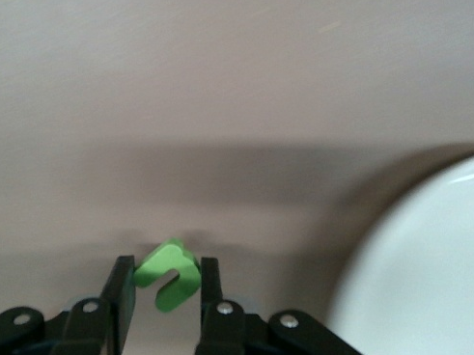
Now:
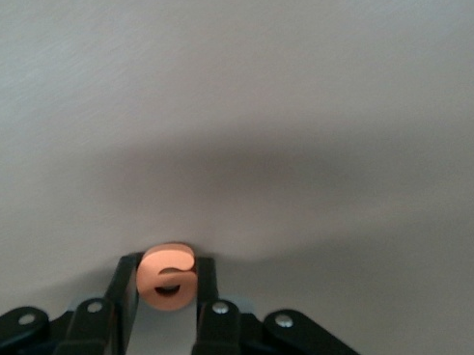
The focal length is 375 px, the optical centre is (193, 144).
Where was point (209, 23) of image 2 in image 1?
[6, 91]
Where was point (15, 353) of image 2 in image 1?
on the gripper
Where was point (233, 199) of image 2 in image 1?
[2, 246]
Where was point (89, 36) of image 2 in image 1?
out of view
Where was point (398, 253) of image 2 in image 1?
[142, 322]
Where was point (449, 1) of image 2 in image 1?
[228, 119]
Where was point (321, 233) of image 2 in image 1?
[76, 292]
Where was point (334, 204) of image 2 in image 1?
[92, 269]
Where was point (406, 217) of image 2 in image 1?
[155, 294]
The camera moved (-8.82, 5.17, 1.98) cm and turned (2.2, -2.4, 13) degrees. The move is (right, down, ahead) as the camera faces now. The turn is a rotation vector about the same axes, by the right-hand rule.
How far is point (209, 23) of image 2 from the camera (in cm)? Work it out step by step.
Match in image 1: (6, 91)
Lens distortion: small
With the camera's turn undone = (6, 91) rotated by (-2.2, 2.4, -13) degrees = (20, 147)
Parallax in x = 20 - 209 = -189 px
Pixels from centre = 20 - 193 = -173 px
Depth = (focal length × move right - pixels from centre × move ahead) / parallax = (375 × (-8.82) - (-173) × 1.98) / (-189) = (-3307.5 - (-342.54)) / (-189) = -2964.96 / (-189) = 15.7 cm
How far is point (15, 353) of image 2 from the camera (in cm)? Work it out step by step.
Match in image 1: it moves with the camera, so can't triangulate
Estimated depth ≈ 9.9 cm
